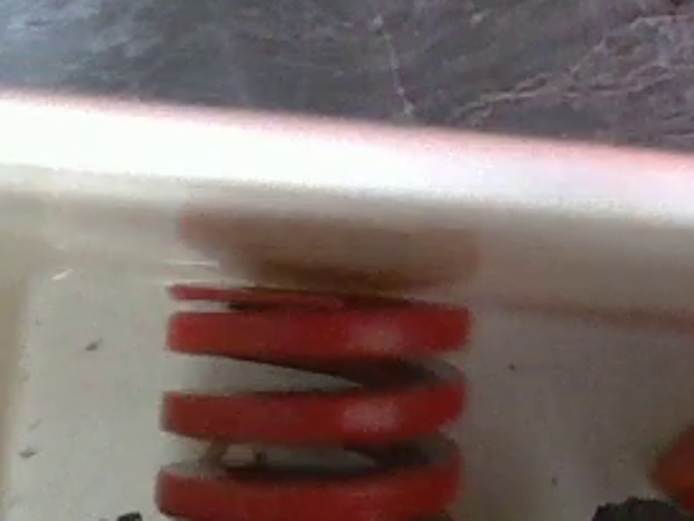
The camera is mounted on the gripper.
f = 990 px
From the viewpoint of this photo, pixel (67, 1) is 4.6 inches away.
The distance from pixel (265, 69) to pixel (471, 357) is 1.6 inches.
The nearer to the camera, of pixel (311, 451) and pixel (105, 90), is pixel (311, 451).
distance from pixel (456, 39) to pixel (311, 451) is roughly 2.0 inches
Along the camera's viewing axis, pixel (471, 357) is 4.4 inches out.
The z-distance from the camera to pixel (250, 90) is 4.5 inches.
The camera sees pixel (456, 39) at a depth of 4.5 inches.
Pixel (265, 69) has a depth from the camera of 4.5 inches.
